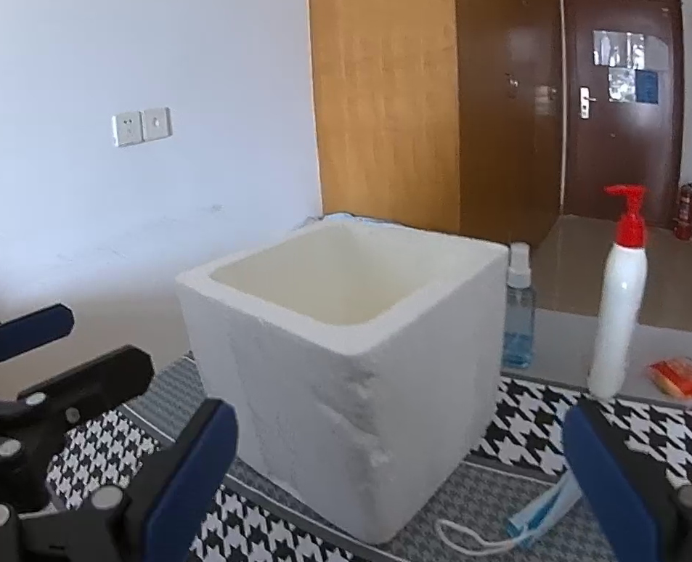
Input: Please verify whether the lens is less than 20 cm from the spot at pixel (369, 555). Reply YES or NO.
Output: NO
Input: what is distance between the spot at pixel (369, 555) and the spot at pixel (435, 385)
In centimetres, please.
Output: about 12.7 cm
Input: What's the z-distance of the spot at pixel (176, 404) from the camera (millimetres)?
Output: about 432 mm
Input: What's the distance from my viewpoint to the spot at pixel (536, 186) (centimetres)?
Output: about 254.4 cm
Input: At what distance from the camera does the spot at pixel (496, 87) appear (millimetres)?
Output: about 1637 mm
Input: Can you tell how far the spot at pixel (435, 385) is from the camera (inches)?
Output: about 10.0 in
